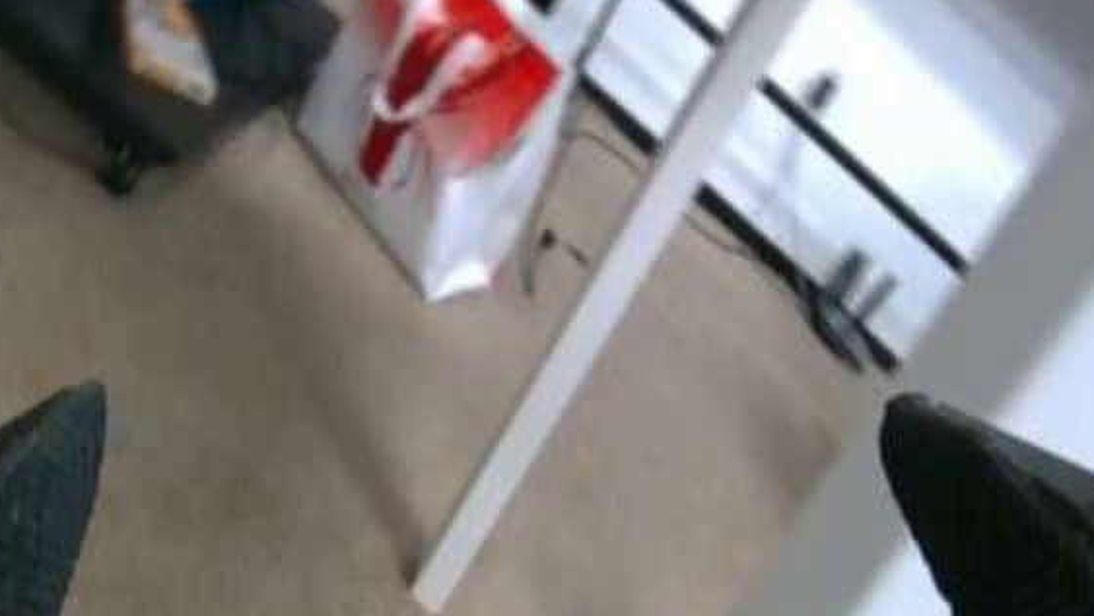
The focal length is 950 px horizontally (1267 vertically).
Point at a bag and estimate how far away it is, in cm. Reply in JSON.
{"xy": [436, 103], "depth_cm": 120.1}
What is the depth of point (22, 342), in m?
0.758
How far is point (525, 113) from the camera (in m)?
1.174
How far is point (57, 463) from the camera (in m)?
0.099
